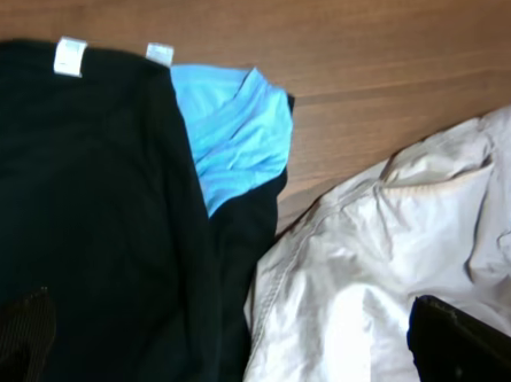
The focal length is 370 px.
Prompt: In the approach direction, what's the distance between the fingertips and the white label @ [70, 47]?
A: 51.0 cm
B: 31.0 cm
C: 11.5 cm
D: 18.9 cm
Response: B

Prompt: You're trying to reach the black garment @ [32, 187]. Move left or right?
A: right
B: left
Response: B

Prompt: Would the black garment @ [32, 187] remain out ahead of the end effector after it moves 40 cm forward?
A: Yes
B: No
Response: B

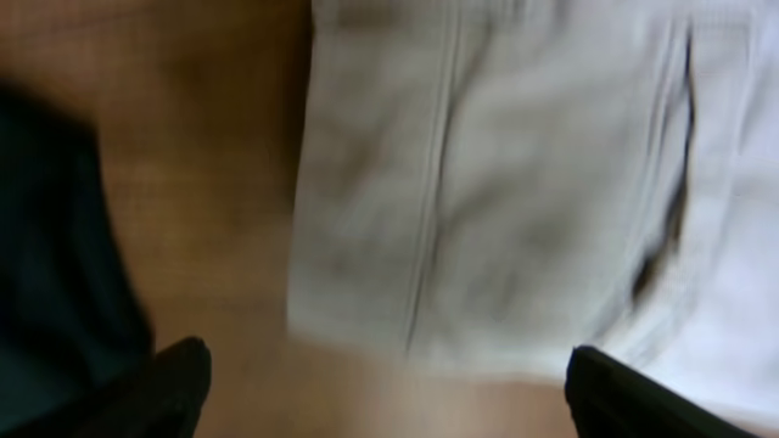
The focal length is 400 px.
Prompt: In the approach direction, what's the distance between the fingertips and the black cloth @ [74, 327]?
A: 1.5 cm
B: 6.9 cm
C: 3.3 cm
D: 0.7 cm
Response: B

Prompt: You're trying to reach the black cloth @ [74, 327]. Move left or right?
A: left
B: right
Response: A

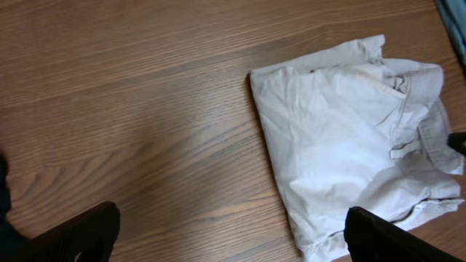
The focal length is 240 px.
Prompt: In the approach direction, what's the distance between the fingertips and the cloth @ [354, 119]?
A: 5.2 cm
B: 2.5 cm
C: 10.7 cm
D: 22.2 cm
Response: D

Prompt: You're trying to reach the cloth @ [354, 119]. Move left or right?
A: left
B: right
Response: B

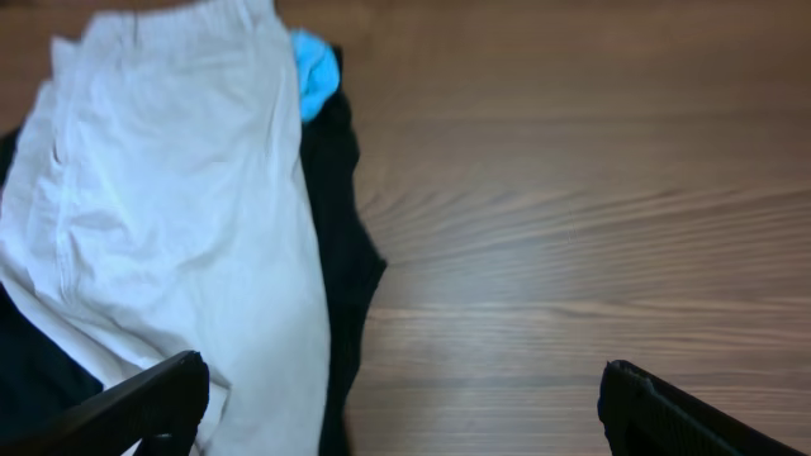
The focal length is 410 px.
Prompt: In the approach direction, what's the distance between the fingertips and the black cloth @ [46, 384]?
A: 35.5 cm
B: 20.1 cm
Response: B

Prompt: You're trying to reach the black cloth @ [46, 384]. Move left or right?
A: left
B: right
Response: A

